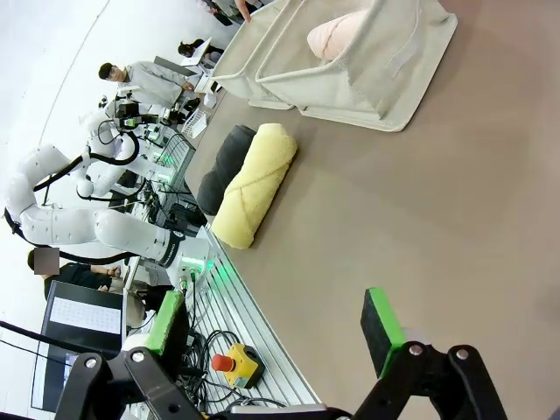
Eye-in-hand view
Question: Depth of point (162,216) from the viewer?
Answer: 2.060 metres

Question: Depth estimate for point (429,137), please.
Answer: 0.335 metres

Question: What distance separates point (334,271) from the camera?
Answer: 0.387 metres

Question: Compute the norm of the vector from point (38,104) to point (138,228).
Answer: 4.632 metres

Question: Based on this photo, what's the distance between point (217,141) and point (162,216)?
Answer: 1.283 metres

